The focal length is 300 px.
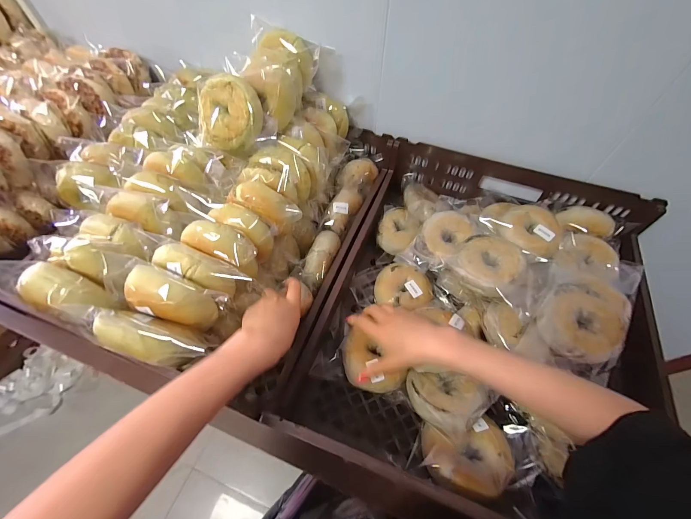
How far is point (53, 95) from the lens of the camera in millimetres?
547

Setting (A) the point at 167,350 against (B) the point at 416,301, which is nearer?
(A) the point at 167,350

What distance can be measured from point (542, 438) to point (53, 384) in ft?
5.934

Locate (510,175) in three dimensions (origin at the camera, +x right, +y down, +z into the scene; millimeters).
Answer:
(322, -164, 576)

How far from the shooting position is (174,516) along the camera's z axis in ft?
3.495

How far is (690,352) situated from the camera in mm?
757

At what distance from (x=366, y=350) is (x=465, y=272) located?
7.72 inches

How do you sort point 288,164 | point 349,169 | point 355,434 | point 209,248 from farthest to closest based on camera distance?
point 349,169 > point 288,164 > point 355,434 > point 209,248

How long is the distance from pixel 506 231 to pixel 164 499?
4.605 ft

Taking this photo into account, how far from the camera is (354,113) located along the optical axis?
0.599 m

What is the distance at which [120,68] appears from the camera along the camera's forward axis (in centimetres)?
62.7

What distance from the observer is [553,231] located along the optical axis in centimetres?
49.5

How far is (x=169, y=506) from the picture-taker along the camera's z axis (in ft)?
3.488

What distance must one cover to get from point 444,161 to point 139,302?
1.871 ft

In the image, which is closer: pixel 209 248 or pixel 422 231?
pixel 209 248

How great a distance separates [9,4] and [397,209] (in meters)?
0.940

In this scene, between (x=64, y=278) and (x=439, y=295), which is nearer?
(x=64, y=278)

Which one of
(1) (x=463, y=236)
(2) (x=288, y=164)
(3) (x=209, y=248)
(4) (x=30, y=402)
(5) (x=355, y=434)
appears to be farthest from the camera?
(4) (x=30, y=402)

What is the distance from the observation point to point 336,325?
0.493 metres

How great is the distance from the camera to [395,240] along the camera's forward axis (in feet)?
1.908

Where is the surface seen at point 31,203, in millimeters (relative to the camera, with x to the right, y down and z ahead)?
(-584, -104, 550)

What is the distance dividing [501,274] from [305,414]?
1.154 ft

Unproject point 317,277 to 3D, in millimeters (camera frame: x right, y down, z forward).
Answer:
(-46, 30, 486)
